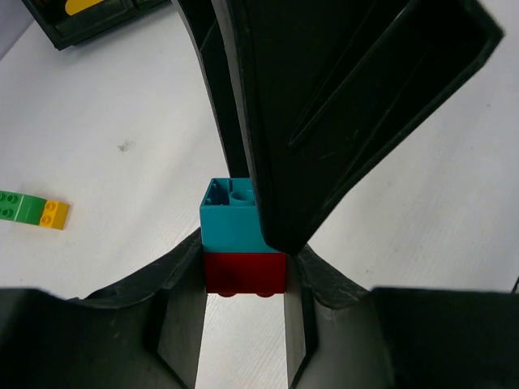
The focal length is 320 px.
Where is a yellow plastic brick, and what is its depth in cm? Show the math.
Location: (54, 211)
Endpoints: (50, 227), (58, 202)
Apparent span = √((58 − 50)² + (227 − 202)²) = 26 px
Actual span ≈ 2.9 cm
Depth = focal length × actual span ÷ apparent span = 320 × 2.9 ÷ 26 = 35.7 cm
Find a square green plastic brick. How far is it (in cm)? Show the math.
Location: (19, 207)
Endpoints: (19, 221), (23, 194)
Apparent span = √((23 − 19)² + (221 − 194)²) = 27 px
Actual span ≈ 2.9 cm
Depth = focal length × actual span ÷ apparent span = 320 × 2.9 ÷ 27 = 34.4 cm
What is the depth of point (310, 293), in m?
0.076
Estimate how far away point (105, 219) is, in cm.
37.0
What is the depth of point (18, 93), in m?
0.435
